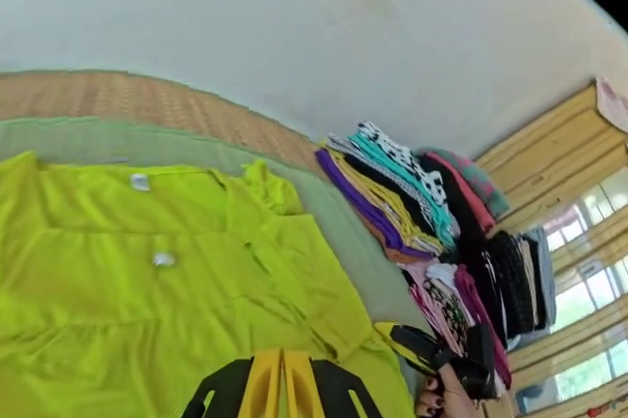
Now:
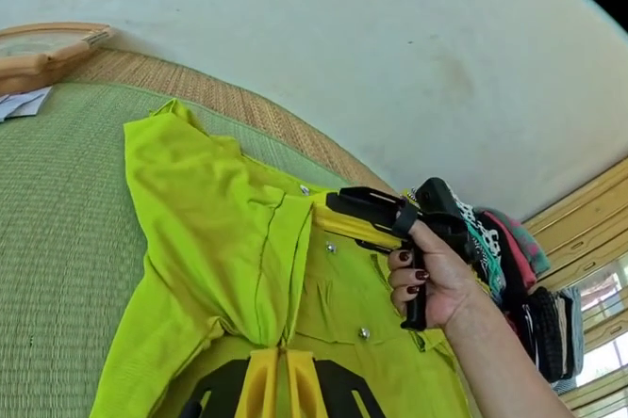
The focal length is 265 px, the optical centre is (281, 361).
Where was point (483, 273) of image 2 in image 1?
[427, 226]
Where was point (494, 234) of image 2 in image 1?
[437, 178]
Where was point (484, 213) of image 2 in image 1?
[426, 154]
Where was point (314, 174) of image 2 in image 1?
[171, 149]
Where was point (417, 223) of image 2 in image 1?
moved
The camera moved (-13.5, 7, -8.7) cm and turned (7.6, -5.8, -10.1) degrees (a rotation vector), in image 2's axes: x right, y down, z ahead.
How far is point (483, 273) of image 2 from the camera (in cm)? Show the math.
Same point in image 1: (427, 226)
Lens distortion: too large to triangulate
Depth ≈ 60.2 cm
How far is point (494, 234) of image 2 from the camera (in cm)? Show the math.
Same point in image 1: (437, 178)
Lens distortion: too large to triangulate
Depth ≈ 55.9 cm
